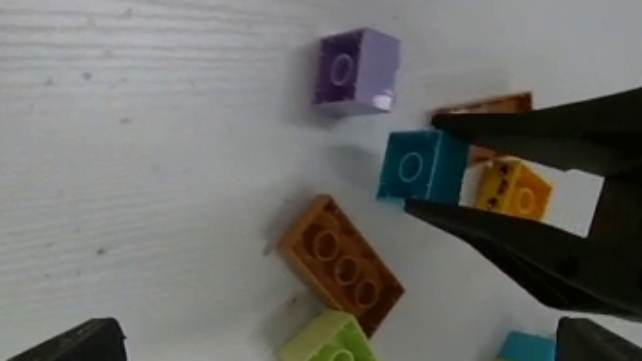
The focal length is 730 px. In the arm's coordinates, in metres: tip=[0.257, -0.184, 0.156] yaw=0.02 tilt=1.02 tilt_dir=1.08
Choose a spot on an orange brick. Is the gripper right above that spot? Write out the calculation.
Orange brick: pixel (516, 188)
Where the gripper would land: (96, 283)
Gap right in the picture ≈ 0.215 m
Gap up in the picture ≈ 0.038 m
Picture right, in the arm's axes = (cos(yaw), sin(yaw)) = (cos(0.02), sin(0.02)) = (1.000, 0.020)
Picture up, in the arm's axes = (-sin(yaw), cos(yaw)) = (-0.020, 1.000)
Move = gap right * picture right + gap up * picture up = 0.215 * (1.000, 0.020) + 0.038 * (-0.020, 1.000) = (0.214, 0.042) m
Target = tip + move = (0.257, -0.184) + (0.214, 0.042) = (0.471, -0.142) m
Length of the move = sqrt(0.214^2 + 0.042^2) = 0.218 m
Lined up (within 0.02 m)? 0.218 >= 0.02, so no
